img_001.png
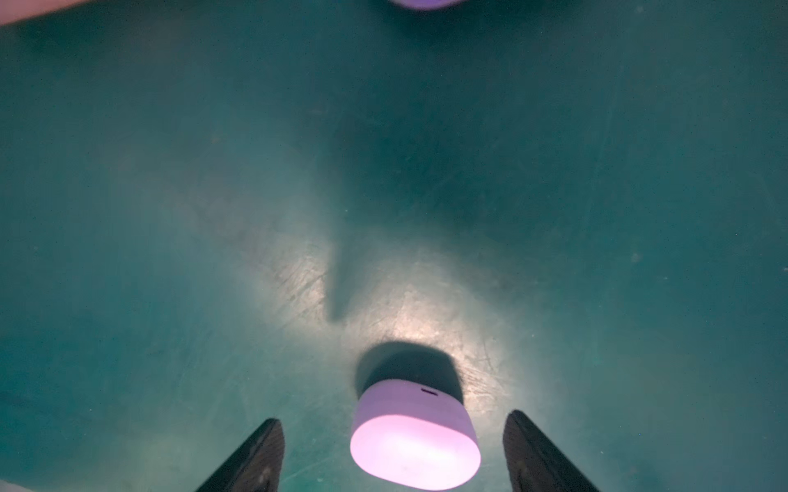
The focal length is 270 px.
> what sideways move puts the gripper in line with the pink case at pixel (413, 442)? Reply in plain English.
The TCP must translate sideways to align with the pink case at pixel (413, 442), by 1.3 cm right.
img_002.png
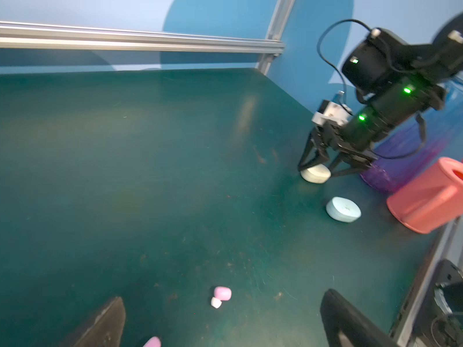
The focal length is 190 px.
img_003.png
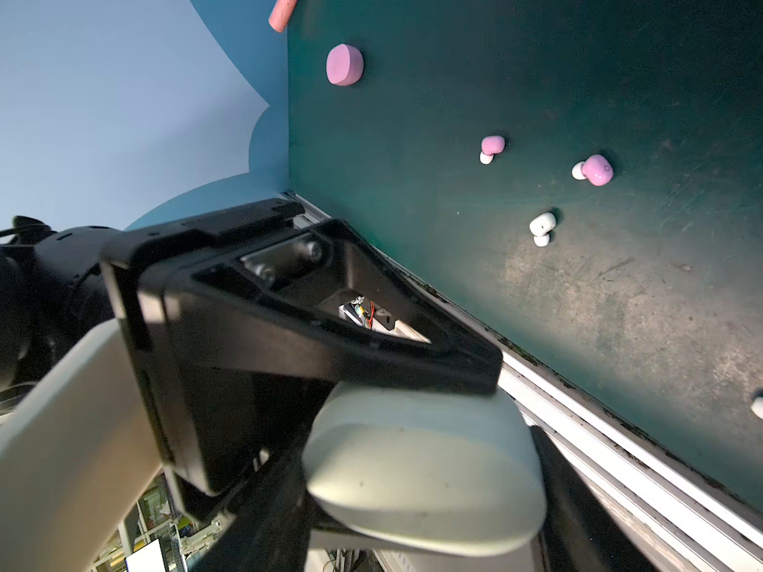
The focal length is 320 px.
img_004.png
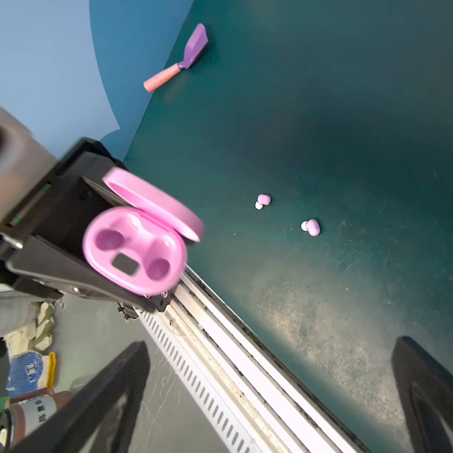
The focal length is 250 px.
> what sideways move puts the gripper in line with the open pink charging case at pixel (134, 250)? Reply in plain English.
Seen from the wrist camera, the open pink charging case at pixel (134, 250) is offset from the fingertips by 6.8 cm left.
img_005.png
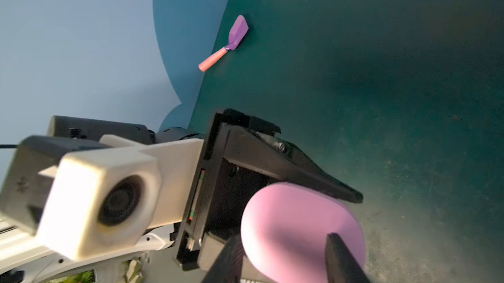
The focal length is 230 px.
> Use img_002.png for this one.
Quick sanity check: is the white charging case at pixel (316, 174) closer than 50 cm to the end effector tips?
yes
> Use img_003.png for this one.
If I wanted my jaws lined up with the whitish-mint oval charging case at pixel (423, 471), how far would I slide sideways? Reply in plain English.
Compared with the fingertips, the whitish-mint oval charging case at pixel (423, 471) sits off to the side by 0.4 cm right.
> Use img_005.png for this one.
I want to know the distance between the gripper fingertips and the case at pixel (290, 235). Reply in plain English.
The separation between the fingertips and the case at pixel (290, 235) measures 1.2 cm.
